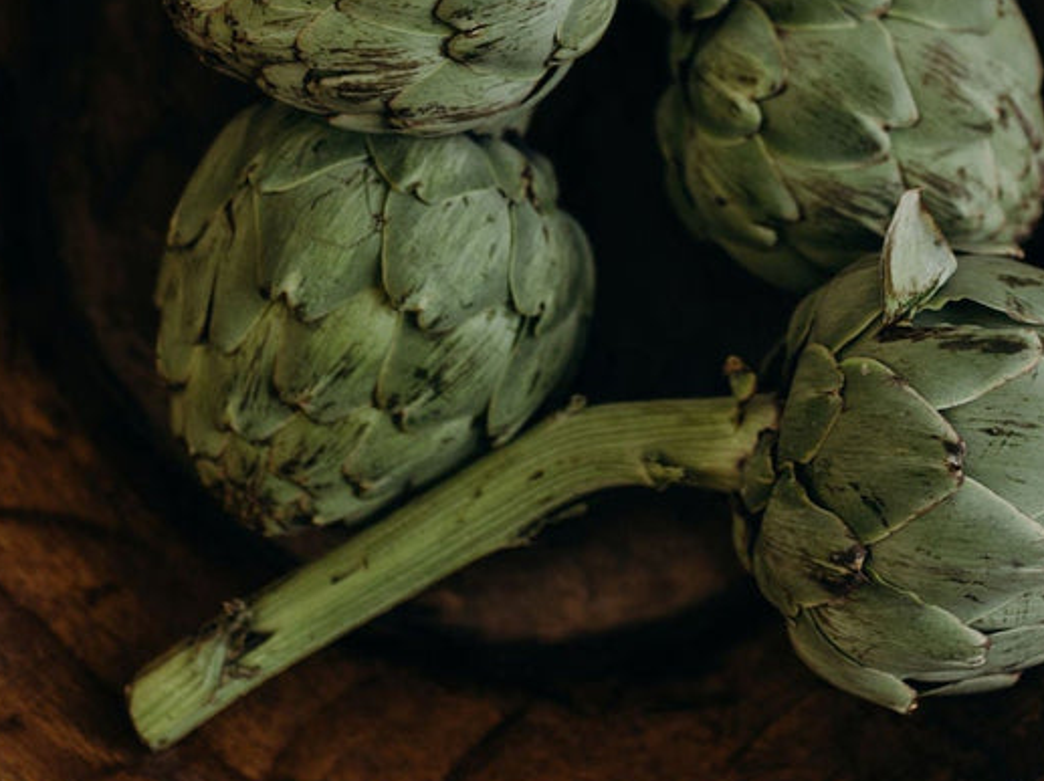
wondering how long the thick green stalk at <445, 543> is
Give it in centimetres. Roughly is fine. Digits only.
14
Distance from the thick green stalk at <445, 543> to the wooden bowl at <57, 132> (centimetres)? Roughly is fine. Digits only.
15
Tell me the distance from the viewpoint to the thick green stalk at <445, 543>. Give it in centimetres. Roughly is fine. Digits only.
56
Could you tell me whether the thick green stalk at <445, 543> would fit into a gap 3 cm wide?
yes
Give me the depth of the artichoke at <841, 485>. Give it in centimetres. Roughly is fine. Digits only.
52
